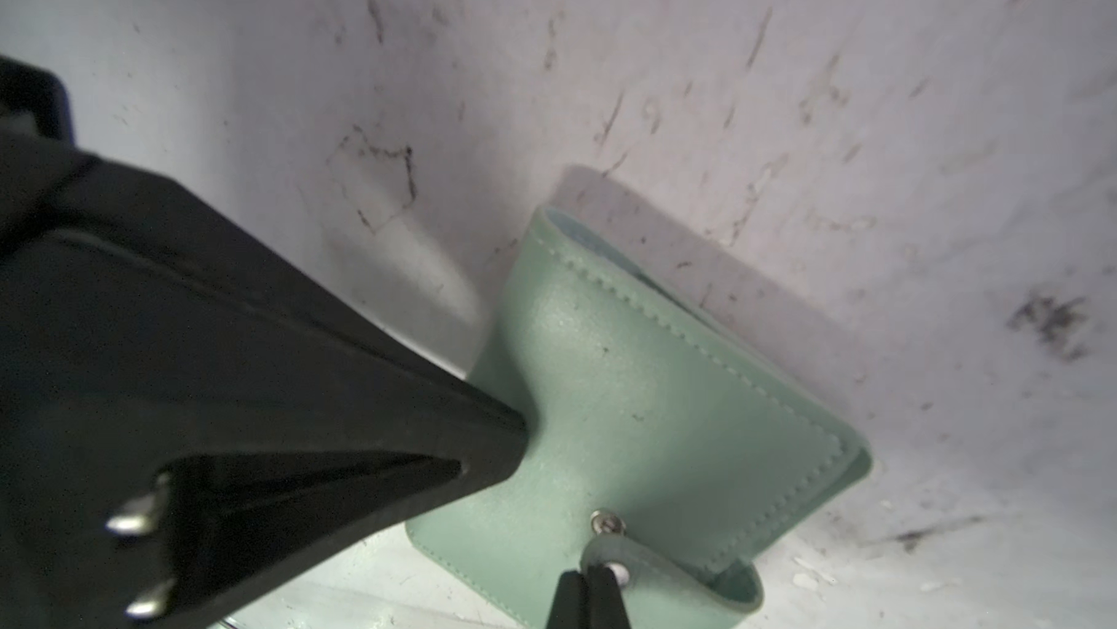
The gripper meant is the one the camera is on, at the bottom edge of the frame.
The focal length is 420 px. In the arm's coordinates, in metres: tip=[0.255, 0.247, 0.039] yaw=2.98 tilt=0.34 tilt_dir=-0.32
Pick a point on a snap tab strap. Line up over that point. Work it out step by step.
Snap tab strap: pixel (676, 591)
Going straight down, the gripper lands at: (600, 554)
Error right in the image ≈ 0.019 m
Error up in the image ≈ 0.000 m
Image right, in the arm's axes = (cos(yaw), sin(yaw)) = (cos(2.98), sin(2.98)) = (-0.987, 0.161)
Image up, in the arm's axes = (-sin(yaw), cos(yaw)) = (-0.161, -0.987)
Move = error right × image right + error up × image up = 0.019 × (-0.987, 0.161) + 0.000 × (-0.161, -0.987) = (-0.019, 0.003) m
Goal = tip + move = (0.255, 0.247) + (-0.019, 0.003) = (0.236, 0.250) m
Length of the move = √((-0.019)² + 0.003²) = 0.019 m
Already lined up (within 0.02 m)? 0.019 < 0.02, so yes
